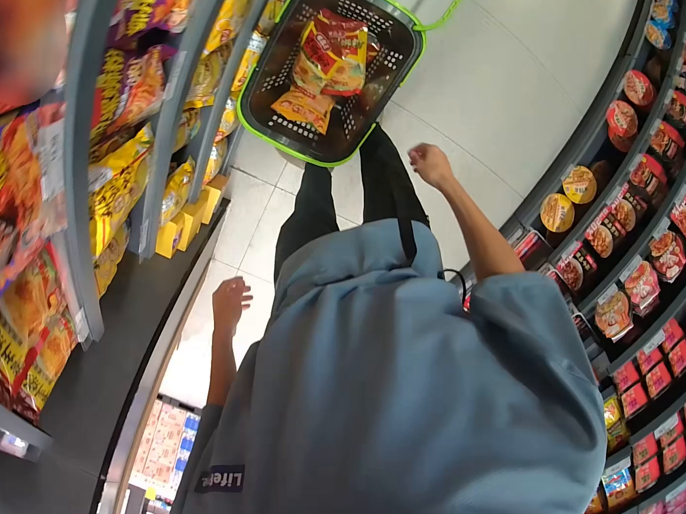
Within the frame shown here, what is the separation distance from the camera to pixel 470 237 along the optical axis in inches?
18.54

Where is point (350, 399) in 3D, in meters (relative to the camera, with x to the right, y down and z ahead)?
(0.008, 0.111, 0.216)

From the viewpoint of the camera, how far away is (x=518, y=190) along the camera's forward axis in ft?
4.47

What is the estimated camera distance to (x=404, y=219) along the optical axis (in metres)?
0.53

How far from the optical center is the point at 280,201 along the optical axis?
143.5cm

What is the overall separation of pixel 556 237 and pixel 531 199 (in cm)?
24.4

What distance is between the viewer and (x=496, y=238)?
1.408 ft

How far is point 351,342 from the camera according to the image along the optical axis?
0.959 ft

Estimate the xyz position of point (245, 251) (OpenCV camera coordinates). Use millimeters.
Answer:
(-550, -32, 1637)

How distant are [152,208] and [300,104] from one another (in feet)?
2.05

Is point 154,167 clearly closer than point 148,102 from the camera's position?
No

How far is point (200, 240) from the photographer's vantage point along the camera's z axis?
1.13 metres

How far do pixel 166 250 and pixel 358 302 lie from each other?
33.70 inches

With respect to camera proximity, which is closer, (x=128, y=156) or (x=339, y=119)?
(x=128, y=156)

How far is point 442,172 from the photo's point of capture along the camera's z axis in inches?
20.61

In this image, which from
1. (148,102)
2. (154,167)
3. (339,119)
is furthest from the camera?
(339,119)

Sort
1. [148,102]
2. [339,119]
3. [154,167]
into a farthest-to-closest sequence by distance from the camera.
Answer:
[339,119], [154,167], [148,102]

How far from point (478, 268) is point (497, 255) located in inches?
1.51

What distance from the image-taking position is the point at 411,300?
340 millimetres

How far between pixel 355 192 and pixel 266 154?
44.1 centimetres

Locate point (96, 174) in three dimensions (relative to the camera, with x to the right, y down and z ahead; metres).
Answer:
(-0.358, -0.121, 0.315)

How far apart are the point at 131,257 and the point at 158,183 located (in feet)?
1.38
